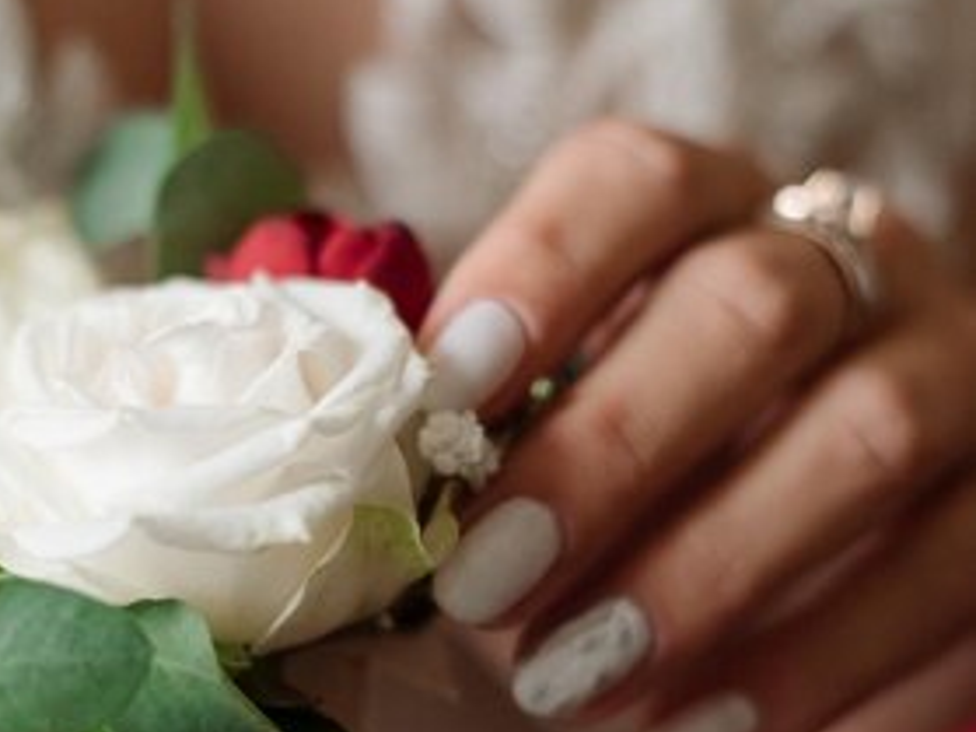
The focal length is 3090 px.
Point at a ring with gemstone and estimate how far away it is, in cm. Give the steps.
Position in the image: (837, 229)
Opposite edges: (806, 176), (879, 306)
Span in the image = √((879 - 806)² + (306 - 176)²) = 149 px
True span ≈ 1.7 cm
Depth = focal length · true span / span in the image = 3090 · 1.7 / 149 = 35.3 cm
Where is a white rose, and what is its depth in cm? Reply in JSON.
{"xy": [201, 453], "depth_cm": 26.3}
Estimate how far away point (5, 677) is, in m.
0.258
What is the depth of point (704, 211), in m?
0.335
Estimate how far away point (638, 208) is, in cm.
32.6
